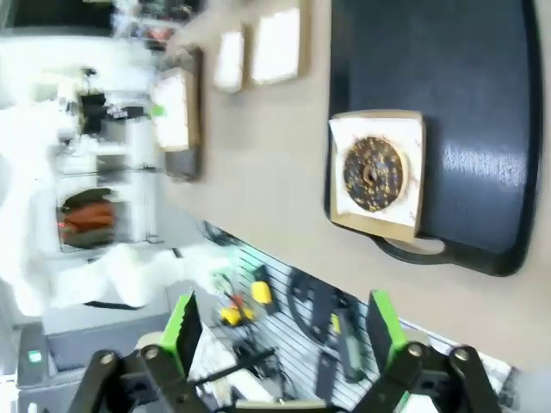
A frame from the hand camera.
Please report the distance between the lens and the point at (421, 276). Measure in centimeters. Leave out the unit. 36.7
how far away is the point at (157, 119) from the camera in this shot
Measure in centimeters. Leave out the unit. 59.0
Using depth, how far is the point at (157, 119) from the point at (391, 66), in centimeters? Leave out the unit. 45.6
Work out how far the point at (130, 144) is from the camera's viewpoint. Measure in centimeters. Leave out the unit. 381.8
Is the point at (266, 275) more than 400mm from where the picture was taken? yep
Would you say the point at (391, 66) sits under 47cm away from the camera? yep
